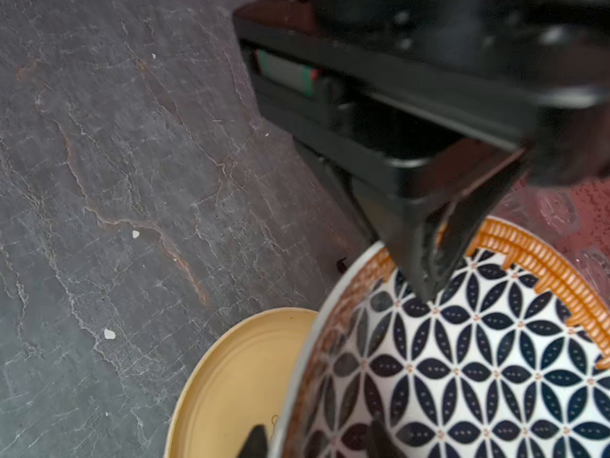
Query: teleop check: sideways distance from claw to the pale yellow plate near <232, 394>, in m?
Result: 0.062 to the left
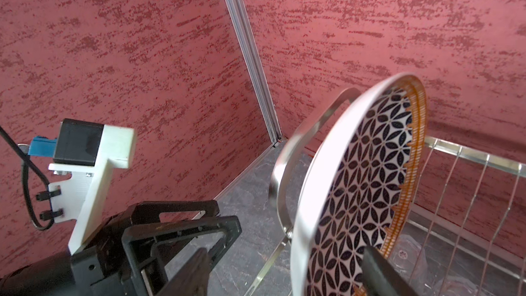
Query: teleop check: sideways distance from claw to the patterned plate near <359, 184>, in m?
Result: 0.080 to the right
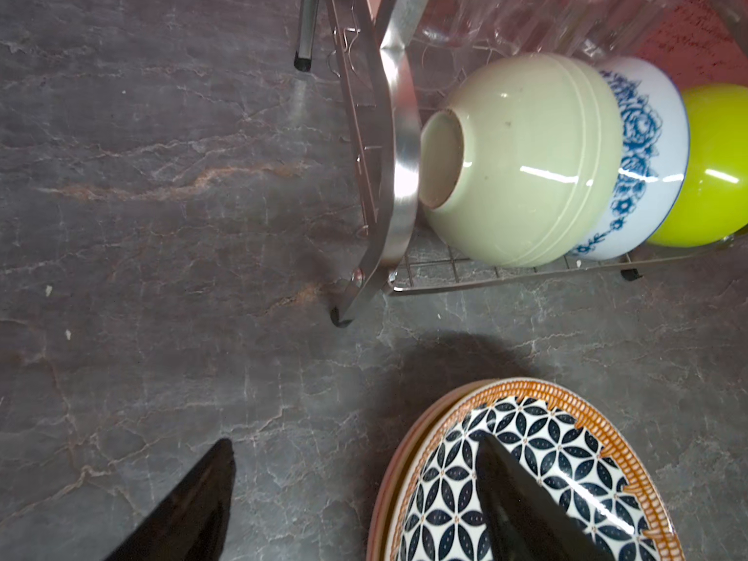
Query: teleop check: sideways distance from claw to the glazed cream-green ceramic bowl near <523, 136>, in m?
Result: 0.076 to the right
